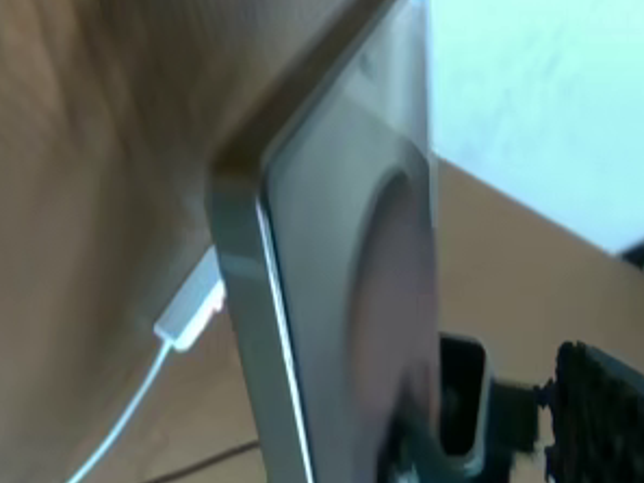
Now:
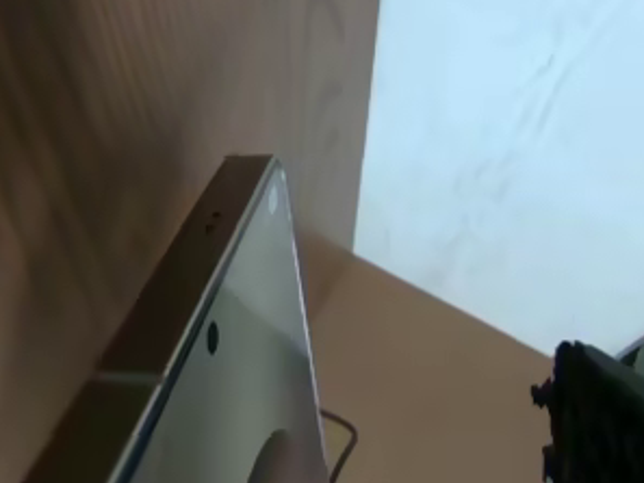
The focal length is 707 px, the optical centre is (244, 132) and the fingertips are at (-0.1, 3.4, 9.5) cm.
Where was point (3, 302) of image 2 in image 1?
[42, 147]
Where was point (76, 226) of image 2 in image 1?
[115, 63]
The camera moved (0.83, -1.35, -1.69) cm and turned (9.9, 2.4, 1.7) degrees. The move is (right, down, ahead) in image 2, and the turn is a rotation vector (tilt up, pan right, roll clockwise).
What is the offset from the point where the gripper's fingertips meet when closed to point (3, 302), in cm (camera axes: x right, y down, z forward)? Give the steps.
Match in image 1: (42, 147)
Lens distortion: small
Corrected for the turn = (42, 147) rotated by (-9.9, -2.4, -1.7) degrees = (8, 279)
Shift in y = 279 − 302 = -23 px
Pixels from centre = 279 − 132 = 147 px
Depth = (focal length × move down − pixels from centre × move ahead) ÷ shift = (707 × (-1.35) − 147 × (-1.69)) ÷ (-23) = (-954.45 − (-248.43)) ÷ (-23) = -706.02 ÷ (-23) = 30.7 cm
Right of the camera = (x − centre x) × depth ÷ focal length = (3 − 244) × 30.7 ÷ 707 = -10.5 cm
Down from the camera = (y − centre y) × depth ÷ focal length = (302 − 132) × 30.7 ÷ 707 = 7.4 cm
Offset = (right, down, depth) − fingertips = (-10.5, 7.4, 30.7) − (-0.1, 3.4, 9.5) = (-10.4, 4.0, 21.2) cm
Is that point where the fingertips would close? no
